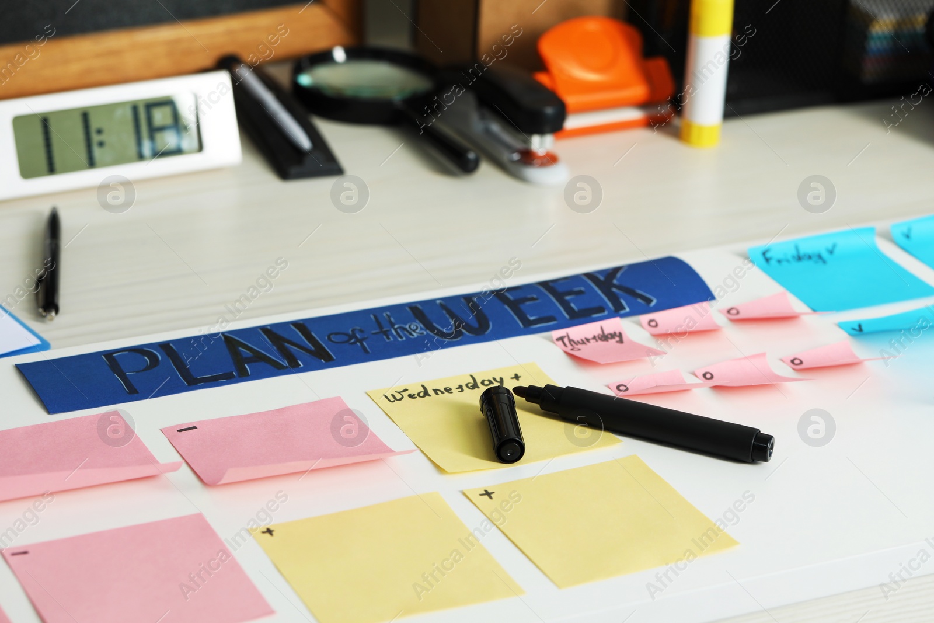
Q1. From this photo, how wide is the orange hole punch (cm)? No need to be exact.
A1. 9 centimetres

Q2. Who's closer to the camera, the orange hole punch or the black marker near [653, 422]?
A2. the black marker

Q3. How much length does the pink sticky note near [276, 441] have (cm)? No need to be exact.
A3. 10 centimetres

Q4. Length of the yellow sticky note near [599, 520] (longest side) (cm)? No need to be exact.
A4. 11 centimetres

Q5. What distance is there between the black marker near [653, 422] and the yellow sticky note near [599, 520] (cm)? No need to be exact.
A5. 6 centimetres

